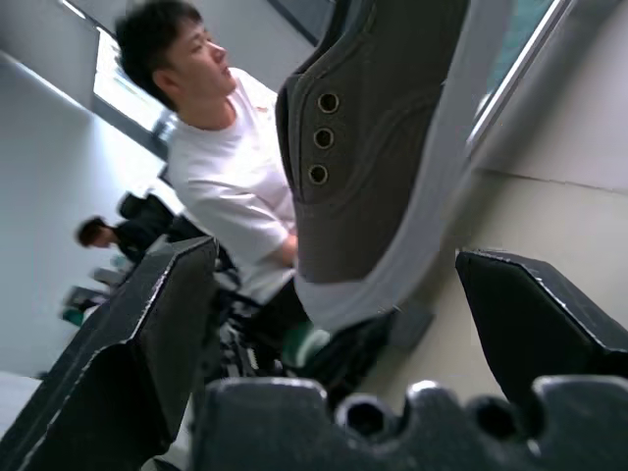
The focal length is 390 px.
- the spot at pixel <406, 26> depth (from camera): 13.0 cm.
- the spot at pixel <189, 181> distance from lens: 86.9 cm.
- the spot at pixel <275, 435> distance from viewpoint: 4.6 cm.
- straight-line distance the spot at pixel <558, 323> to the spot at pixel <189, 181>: 87.3 cm.
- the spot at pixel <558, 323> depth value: 6.6 cm.
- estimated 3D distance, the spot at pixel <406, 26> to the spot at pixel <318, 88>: 3.7 cm.
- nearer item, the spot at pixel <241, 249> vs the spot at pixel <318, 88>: The spot at pixel <318, 88>.
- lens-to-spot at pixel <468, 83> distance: 13.2 cm.
